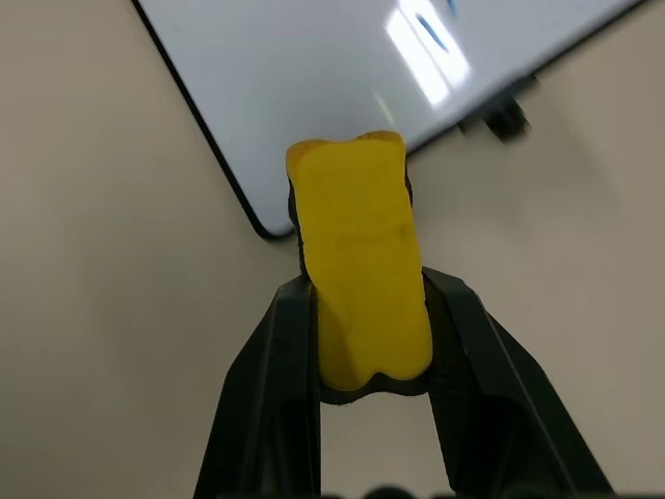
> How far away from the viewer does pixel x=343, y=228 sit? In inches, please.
Around 4 inches
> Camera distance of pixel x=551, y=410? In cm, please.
Around 6 centimeters
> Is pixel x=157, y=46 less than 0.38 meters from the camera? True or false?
True
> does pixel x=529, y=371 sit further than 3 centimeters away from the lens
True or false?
True
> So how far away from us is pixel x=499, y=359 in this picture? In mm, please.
Around 66 millimeters
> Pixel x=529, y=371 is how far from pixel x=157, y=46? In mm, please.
Around 224 millimeters
